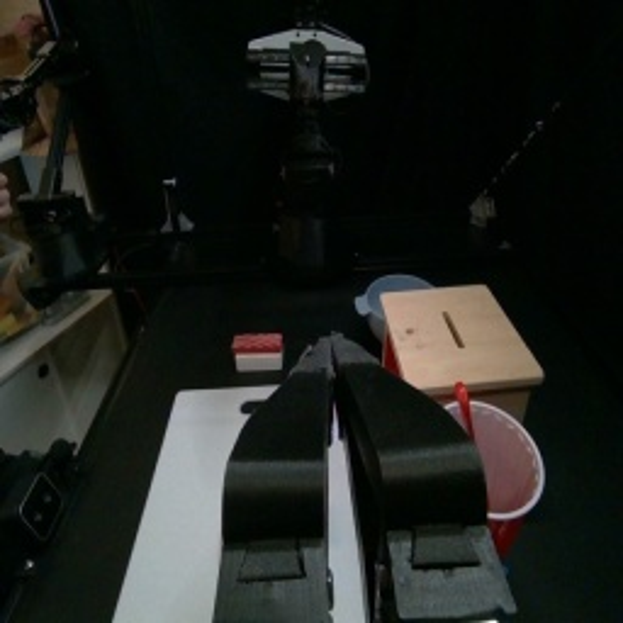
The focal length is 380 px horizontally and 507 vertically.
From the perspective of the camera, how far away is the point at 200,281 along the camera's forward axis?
2.418ft
